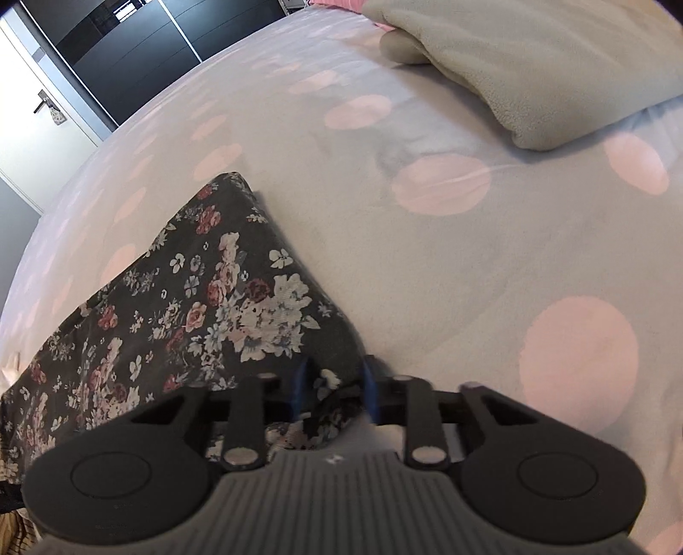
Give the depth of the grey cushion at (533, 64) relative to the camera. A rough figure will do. Roughly 6 in.
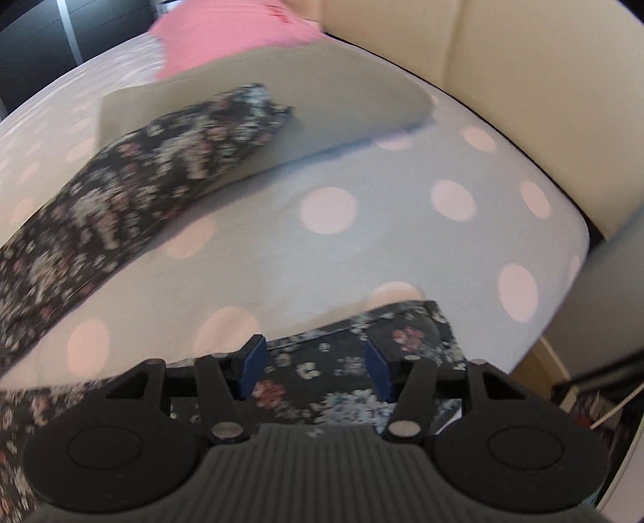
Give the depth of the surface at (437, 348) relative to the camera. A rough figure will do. Roughly 11 in.
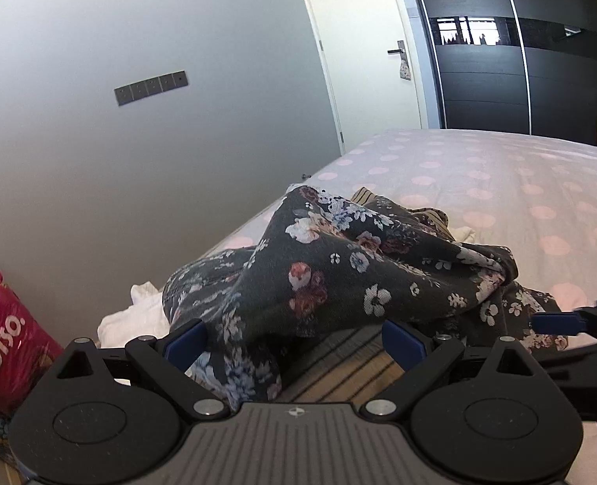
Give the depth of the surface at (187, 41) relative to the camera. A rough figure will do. Roughly 46 in.
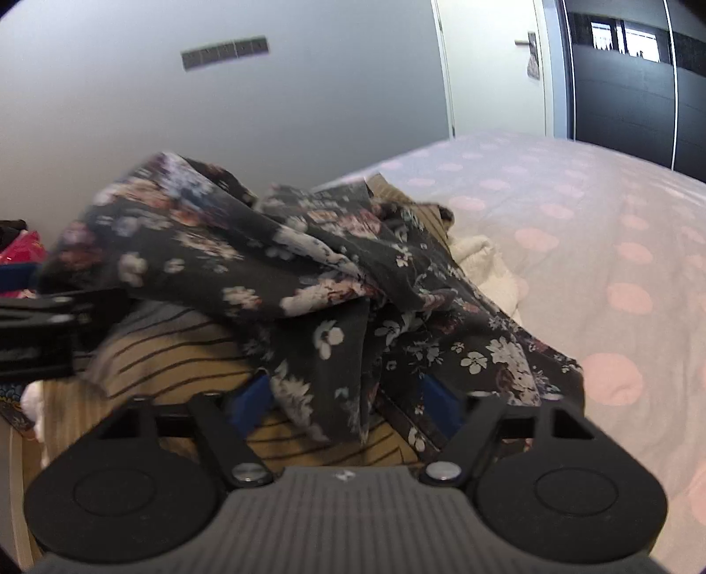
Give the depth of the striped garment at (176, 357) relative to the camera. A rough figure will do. Roughly 6 in.
